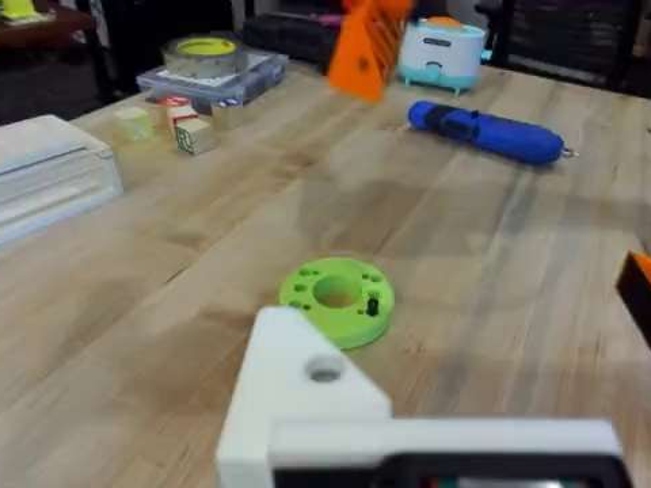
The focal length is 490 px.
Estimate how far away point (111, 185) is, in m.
0.486
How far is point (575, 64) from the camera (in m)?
1.646
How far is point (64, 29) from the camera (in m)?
1.289
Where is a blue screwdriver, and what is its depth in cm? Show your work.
Location: (517, 140)
Opposite edges: (487, 149), (498, 117)
Size in pixels = √((498 − 487)² + (149 − 117)²) = 34 px
Actual size ≈ 4.1 cm
Depth = focal length × actual size ÷ size in pixels = 490 × 4.1 ÷ 34 = 59.1 cm
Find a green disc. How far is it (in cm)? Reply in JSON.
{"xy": [332, 289], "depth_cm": 40.2}
